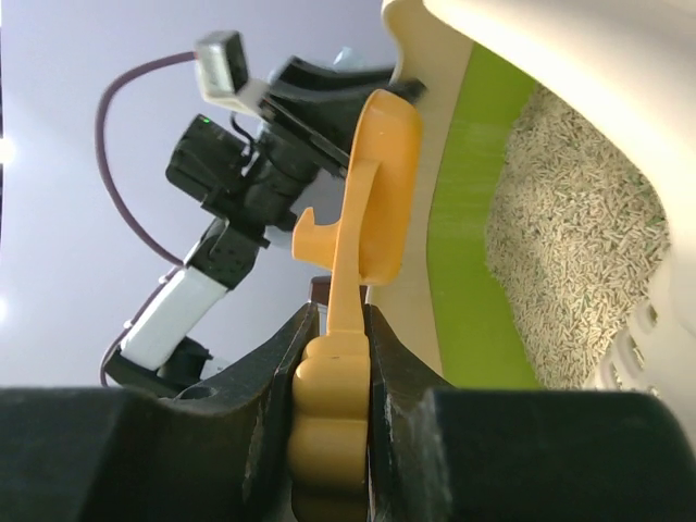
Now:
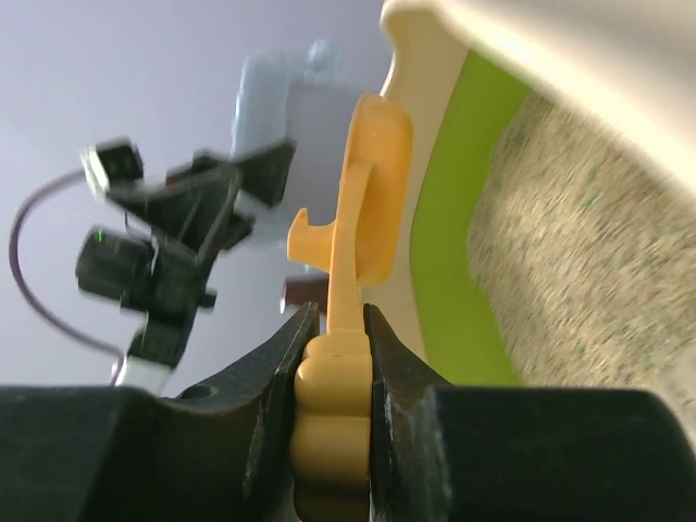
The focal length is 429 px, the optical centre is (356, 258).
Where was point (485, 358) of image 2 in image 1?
[500, 352]
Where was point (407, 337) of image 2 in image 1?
[420, 331]
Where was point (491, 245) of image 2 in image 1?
[505, 236]
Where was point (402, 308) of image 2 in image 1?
[417, 303]
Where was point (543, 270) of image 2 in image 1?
[556, 264]
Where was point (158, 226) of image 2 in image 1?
moved
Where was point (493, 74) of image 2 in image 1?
[500, 66]
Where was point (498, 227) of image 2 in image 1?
[513, 221]
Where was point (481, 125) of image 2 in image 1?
[492, 118]
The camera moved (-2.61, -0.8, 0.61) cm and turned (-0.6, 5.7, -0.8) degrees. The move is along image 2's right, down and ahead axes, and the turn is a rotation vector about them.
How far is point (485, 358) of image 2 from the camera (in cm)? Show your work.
Same point in image 1: (500, 352)
Lens distortion: small
Corrected for the turn = (500, 352) rotated by (0.6, -5.7, 0.8) degrees = (452, 346)
Shift in x = 452 - 485 = -33 px
Pixels from centre = 452 - 356 = 96 px
Depth = (focal length * move right - pixels from centre * move ahead) / shift = (429 * (-2.61) - 96 * 0.61) / (-33) = (-1119.69 - 58.56) / (-33) = -1178.25 / (-33) = 35.7 cm
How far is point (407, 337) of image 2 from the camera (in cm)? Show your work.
Same point in image 1: (420, 331)
Lens distortion: small
Corrected for the turn = (420, 331) rotated by (0.6, -5.7, 0.8) degrees = (376, 326)
Shift in x = 376 - 407 = -31 px
Pixels from centre = 376 - 356 = 20 px
Depth = (focal length * move right - pixels from centre * move ahead) / shift = (429 * (-2.61) - 20 * 0.61) / (-31) = (-1119.69 - 12.2) / (-31) = -1131.89 / (-31) = 36.5 cm
